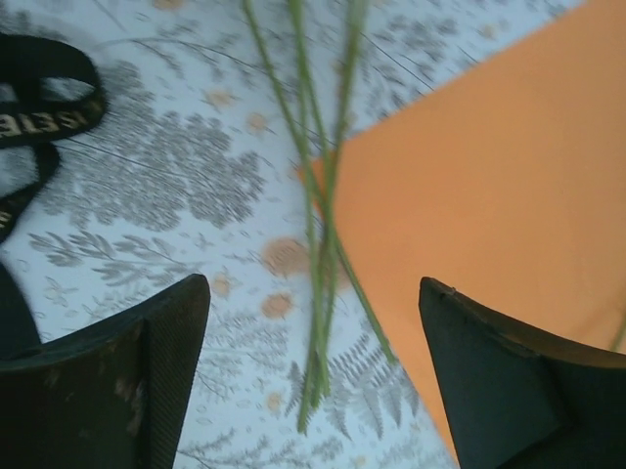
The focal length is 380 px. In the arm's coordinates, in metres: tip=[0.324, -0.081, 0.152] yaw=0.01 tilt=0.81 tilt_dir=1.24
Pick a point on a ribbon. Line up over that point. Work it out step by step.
Ribbon: at (44, 108)
Where the gripper would land: (252, 240)
Offset right in the image ≈ -0.120 m
Offset up in the image ≈ 0.083 m
Image right, in the arm's axes = (cos(yaw), sin(yaw)) = (cos(0.01), sin(0.01)) = (1.000, 0.010)
Image up, in the arm's axes = (-sin(yaw), cos(yaw)) = (-0.010, 1.000)
Move = offset right × image right + offset up × image up = -0.120 × (1.000, 0.010) + 0.083 × (-0.010, 1.000) = (-0.121, 0.082) m
Target = tip + move = (0.324, -0.081) + (-0.121, 0.082) = (0.203, 0.001) m
Length of the move = √((-0.121)² + 0.082²) = 0.146 m
Lined up to begin with (within 0.02 m)? 0.146 ≥ 0.02, so no
